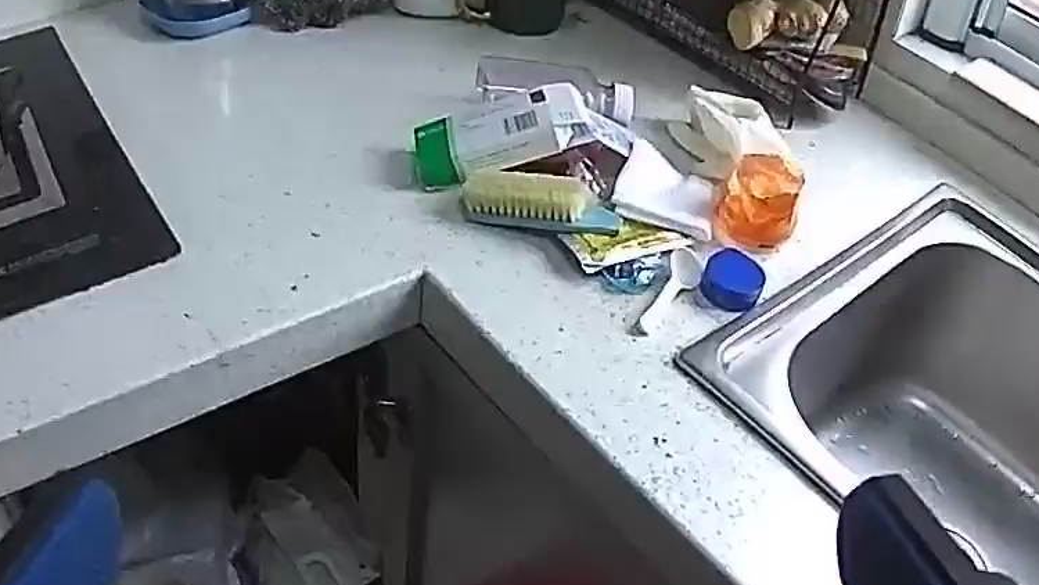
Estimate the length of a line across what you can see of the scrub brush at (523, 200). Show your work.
True span: about 10.2 cm
Edges: (460, 196), (606, 207)
Span in the image = sqrt((606 - 460)^2 + (207 - 196)^2) = 146 px
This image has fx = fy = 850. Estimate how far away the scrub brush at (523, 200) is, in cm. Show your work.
Depth = focal length * true span / span in the image = 850 * 10.2 / 146 = 59.4 cm
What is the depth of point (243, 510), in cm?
84.5
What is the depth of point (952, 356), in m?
0.690
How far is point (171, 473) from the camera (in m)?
0.751
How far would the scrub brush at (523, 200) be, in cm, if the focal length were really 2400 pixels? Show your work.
Depth = focal length * true span / span in the image = 2400 * 10.2 / 146 = 167.7 cm
